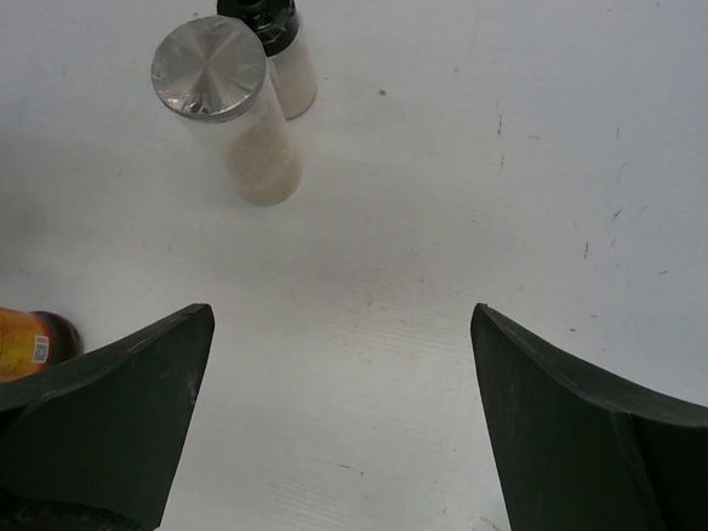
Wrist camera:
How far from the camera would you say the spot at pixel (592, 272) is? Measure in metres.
0.391 metres or so.
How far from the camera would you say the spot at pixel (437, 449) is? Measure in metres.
0.364 metres or so.
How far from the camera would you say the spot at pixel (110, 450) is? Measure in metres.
0.092 metres or so.
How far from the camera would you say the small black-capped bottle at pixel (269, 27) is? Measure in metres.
0.336 metres or so.
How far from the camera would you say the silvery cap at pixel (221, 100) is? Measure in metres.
0.274 metres or so.
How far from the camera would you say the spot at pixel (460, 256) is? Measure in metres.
0.400 metres or so.
